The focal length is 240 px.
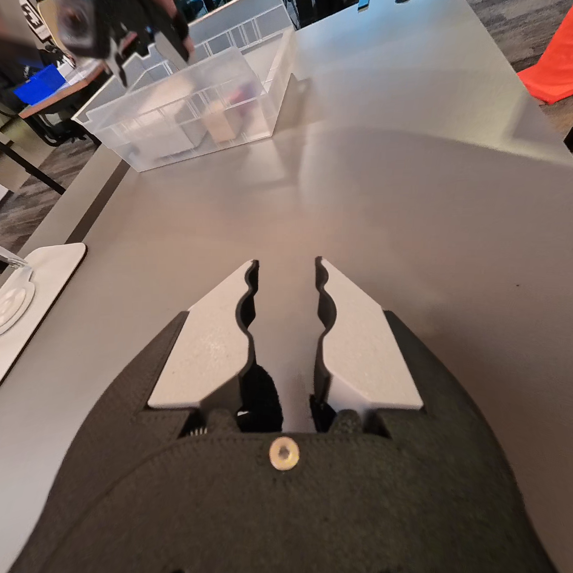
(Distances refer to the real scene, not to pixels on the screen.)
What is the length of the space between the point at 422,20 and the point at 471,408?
533 millimetres

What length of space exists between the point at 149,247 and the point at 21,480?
0.797ft

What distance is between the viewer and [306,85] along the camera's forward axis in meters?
0.377

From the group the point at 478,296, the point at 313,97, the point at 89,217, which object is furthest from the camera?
the point at 89,217

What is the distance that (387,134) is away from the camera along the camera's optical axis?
0.849 ft

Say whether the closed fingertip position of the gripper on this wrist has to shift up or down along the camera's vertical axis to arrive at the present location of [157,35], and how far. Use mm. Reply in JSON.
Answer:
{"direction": "up", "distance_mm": 306}

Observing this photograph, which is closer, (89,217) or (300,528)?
(300,528)

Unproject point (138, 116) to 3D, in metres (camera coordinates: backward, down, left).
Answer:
(-0.331, -0.234, 0.203)

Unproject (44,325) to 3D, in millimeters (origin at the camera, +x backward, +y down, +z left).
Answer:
(-303, 49, 305)

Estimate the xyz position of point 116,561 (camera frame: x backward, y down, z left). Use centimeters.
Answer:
(-3.7, 4.2, 2.6)

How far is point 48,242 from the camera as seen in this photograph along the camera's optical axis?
421 mm

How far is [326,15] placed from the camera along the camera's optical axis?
1490mm

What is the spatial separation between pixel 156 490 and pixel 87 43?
393 millimetres

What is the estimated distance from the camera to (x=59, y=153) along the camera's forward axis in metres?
3.692

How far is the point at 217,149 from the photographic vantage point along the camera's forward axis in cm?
36.6

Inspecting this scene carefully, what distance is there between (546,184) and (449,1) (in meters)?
0.385

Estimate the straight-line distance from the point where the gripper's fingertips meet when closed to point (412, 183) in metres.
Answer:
0.152

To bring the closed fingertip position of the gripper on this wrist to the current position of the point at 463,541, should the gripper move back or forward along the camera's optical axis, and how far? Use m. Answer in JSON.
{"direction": "back", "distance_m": 0.113}

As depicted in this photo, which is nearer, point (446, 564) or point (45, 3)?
point (446, 564)

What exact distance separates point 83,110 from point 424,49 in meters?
0.486

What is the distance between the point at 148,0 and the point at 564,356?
1.657ft

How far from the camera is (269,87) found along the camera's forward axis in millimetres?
296

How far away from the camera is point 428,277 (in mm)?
172

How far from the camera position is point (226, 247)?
0.260 m

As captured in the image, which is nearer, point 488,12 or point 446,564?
point 446,564

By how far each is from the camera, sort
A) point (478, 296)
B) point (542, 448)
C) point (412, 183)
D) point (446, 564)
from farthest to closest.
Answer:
1. point (412, 183)
2. point (478, 296)
3. point (542, 448)
4. point (446, 564)

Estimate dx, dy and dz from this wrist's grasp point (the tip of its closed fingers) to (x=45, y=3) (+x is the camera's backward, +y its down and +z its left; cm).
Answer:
(-144.5, -186.4, 160.0)
